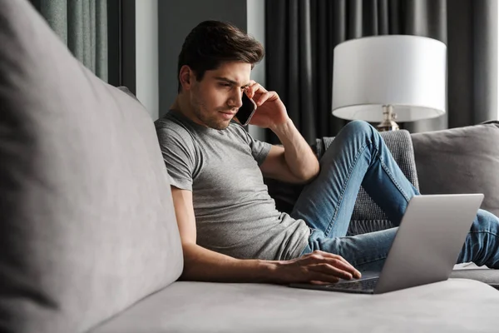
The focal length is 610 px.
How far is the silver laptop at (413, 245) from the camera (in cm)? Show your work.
Edge pixels: (292, 285), (483, 196)
True size ≈ 36.0 cm
Size in the image = √((483 − 292)² + (285 − 196)²) = 211 px
Depth = focal length × true size / size in the image = 610 × 36.0 / 211 = 104.1 cm
